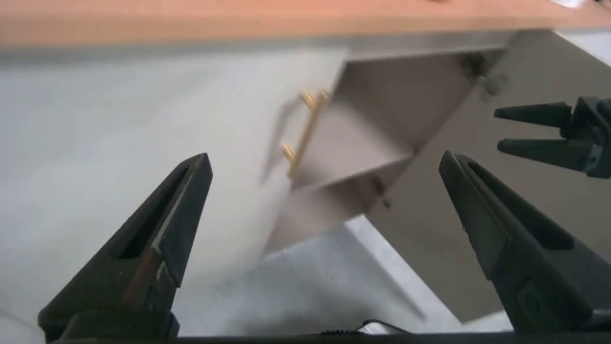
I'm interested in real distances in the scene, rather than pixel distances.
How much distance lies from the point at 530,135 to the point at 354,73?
1.481 feet

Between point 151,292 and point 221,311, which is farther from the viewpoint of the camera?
point 221,311

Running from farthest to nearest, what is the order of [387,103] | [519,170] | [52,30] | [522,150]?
[387,103], [519,170], [522,150], [52,30]

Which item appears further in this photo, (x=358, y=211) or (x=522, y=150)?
(x=358, y=211)

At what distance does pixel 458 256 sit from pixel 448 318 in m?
0.373

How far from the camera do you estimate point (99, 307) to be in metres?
0.065

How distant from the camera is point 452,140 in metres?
0.671

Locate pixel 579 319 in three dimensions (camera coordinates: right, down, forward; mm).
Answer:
(59, 31, 66)

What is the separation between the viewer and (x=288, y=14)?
21.3cm

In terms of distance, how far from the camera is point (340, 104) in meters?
0.778

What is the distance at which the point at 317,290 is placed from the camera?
89.1 centimetres

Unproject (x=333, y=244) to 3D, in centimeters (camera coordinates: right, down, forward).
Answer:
(9.2, 21.7, 98.0)

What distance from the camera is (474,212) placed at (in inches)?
4.22

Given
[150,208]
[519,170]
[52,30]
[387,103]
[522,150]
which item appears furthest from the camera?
[387,103]

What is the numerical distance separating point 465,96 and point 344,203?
0.465m

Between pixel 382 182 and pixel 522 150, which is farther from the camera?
pixel 382 182

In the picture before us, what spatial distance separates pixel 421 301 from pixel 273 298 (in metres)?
0.499

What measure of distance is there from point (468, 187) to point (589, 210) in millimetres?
575

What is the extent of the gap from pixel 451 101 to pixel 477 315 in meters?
0.543

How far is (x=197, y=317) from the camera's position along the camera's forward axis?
0.733 metres

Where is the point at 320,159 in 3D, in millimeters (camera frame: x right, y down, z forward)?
(33, -34, 654)

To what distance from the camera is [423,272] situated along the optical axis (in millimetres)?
879

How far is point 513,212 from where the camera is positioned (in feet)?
0.319
